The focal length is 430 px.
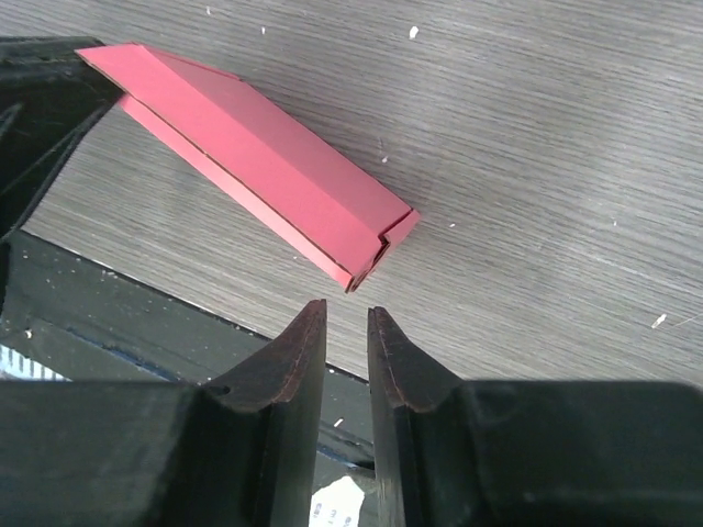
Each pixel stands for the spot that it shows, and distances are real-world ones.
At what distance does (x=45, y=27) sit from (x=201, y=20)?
110mm

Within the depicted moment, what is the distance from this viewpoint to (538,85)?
198 millimetres

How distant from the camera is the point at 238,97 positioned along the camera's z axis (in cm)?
19.5

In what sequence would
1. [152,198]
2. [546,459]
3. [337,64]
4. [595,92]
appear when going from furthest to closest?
[152,198]
[337,64]
[595,92]
[546,459]

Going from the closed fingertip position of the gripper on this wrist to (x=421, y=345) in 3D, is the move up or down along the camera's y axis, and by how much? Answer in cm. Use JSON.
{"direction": "down", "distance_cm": 2.9}

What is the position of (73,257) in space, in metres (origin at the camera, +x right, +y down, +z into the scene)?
(-0.199, -0.004, 0.303)

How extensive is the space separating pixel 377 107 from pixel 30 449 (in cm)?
21.5

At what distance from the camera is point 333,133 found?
0.756ft

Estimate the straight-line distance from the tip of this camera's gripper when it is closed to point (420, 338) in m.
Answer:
0.108

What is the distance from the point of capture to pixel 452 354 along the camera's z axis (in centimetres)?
24.4

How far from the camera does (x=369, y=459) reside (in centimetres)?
27.6

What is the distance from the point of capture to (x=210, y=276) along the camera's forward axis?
0.275 metres

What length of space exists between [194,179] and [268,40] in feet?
0.300

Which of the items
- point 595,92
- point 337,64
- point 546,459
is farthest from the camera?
point 337,64

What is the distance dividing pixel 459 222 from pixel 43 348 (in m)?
0.327

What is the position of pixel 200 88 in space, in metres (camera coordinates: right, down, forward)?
(-0.061, -0.069, 0.170)

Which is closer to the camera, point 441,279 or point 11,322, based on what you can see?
point 441,279

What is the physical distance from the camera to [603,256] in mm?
209

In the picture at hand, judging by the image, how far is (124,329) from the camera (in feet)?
1.004

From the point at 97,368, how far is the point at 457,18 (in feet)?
1.087

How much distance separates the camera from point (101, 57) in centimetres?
15.2

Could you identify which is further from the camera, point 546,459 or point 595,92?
point 595,92

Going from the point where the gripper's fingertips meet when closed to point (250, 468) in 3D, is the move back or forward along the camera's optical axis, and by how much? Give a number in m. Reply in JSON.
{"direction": "back", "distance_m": 0.093}

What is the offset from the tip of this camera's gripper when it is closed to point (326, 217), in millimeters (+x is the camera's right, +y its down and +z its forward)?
(-7, -35, 9)

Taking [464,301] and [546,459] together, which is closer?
[546,459]

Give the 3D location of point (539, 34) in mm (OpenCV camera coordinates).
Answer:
(85, -104, 193)

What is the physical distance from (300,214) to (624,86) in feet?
0.513
